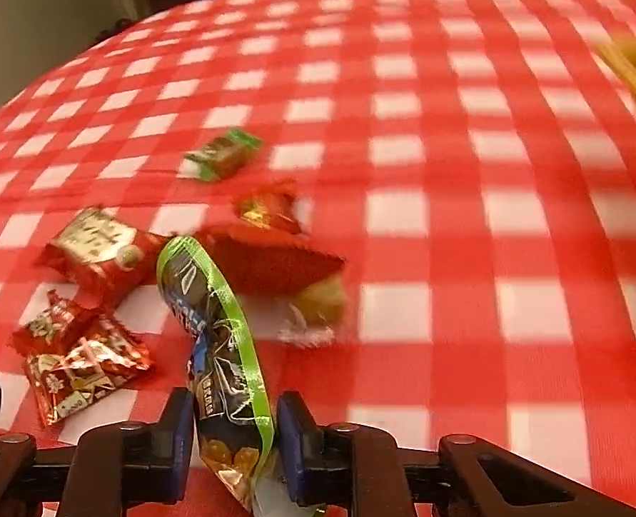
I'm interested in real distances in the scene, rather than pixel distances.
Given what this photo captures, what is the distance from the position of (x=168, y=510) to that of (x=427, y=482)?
107 millimetres

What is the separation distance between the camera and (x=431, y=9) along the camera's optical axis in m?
0.426

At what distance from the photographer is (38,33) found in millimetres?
2132

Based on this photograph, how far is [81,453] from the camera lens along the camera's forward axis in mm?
78

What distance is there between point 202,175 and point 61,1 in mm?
2646

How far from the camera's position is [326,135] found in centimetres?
30.2

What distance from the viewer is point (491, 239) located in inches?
8.76

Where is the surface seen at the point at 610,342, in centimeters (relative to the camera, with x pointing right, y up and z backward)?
(11.1, -3.0, -17.8)

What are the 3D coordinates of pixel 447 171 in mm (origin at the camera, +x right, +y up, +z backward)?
(65, 43, -259)

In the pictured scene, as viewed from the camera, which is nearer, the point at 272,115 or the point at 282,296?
the point at 282,296

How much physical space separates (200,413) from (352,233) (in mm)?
127

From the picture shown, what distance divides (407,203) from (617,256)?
0.100 meters

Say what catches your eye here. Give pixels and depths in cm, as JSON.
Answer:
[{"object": "dark green-edged snack packet", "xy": [219, 346], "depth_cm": 14.2}]

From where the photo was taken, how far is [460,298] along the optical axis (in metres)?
0.204

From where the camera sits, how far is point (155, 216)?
0.270m

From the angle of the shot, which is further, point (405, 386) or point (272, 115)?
point (272, 115)

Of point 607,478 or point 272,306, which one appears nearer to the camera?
point 607,478

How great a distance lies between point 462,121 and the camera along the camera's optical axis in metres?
0.292
